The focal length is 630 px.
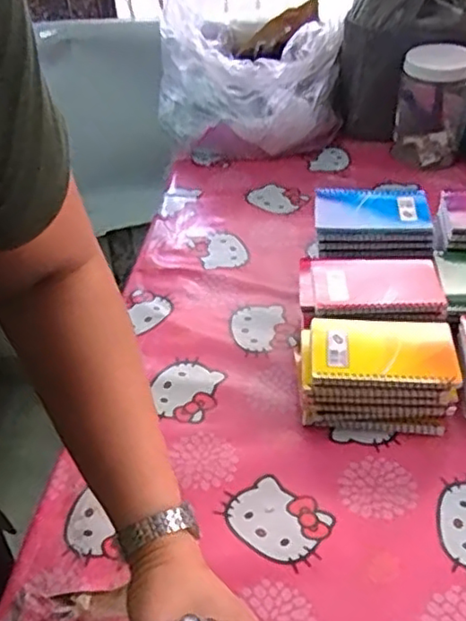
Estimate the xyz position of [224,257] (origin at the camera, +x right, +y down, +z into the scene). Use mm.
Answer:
(-11, -69, 829)

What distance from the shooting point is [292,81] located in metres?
0.95

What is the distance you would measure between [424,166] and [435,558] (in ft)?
2.08

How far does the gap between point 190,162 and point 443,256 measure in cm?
45.8

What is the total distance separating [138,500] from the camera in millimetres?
425

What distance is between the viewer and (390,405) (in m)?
0.59

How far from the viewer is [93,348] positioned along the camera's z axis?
0.43 meters

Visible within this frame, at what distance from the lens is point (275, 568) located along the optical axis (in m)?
0.51

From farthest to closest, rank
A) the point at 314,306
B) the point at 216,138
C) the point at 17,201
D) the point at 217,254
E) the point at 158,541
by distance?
the point at 216,138
the point at 217,254
the point at 314,306
the point at 158,541
the point at 17,201

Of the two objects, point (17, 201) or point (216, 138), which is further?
point (216, 138)

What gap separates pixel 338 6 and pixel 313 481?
2.655 feet

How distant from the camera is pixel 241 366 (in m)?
0.68

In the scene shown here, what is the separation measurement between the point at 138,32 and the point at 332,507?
3.014 ft

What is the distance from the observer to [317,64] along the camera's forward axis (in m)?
0.99

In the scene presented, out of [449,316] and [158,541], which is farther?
[449,316]

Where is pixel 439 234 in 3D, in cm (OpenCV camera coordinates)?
(23.9, -8.8, 73.9)

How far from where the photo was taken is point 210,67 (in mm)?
962

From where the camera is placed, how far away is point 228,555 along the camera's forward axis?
0.52 m

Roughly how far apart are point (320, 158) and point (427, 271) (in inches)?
15.00

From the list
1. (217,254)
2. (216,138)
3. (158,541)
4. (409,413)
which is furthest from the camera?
(216,138)

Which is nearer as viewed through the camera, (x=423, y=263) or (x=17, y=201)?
(x=17, y=201)

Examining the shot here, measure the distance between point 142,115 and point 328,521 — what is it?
2.843 ft

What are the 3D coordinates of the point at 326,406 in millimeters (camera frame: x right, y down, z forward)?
(89, 91, 600)
